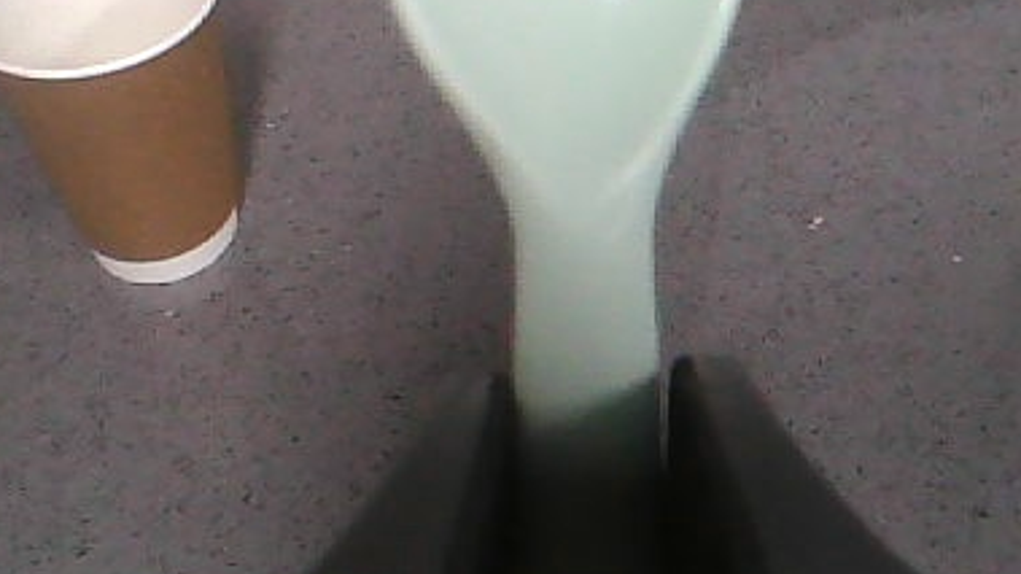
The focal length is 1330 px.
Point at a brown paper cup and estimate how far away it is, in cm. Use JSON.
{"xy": [87, 4], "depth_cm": 49.5}
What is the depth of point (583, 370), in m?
0.123
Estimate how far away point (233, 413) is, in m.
0.487
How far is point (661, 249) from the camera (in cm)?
54.4
